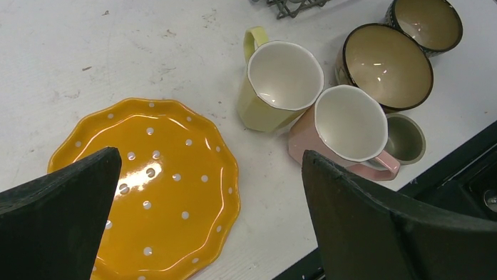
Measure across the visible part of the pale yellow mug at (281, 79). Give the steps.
Real size ≈ 10.0 cm
Edge pixels: (276, 129), (286, 42)
Size in the image = √((286 - 276)² + (129 - 42)²) = 88 px
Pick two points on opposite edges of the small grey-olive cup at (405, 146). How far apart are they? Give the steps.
Real size ≈ 6.2 cm
Edge pixels: (404, 164), (407, 117)
Size in the image = √((407 - 404)² + (164 - 117)²) = 47 px
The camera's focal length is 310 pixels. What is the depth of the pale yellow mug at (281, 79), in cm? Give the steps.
Depth = focal length × real size / size in the image = 310 × 10.0 / 88 = 35.2 cm
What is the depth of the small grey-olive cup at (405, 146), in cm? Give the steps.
Depth = focal length × real size / size in the image = 310 × 6.2 / 47 = 40.9 cm
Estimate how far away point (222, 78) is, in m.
0.438
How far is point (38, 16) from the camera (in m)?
0.428
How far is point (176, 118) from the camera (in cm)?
35.5
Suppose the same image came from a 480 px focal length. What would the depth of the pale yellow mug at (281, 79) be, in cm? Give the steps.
Depth = focal length × real size / size in the image = 480 × 10.0 / 88 = 54.5 cm
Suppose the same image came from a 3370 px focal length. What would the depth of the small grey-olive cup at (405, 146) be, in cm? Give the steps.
Depth = focal length × real size / size in the image = 3370 × 6.2 / 47 = 444.6 cm
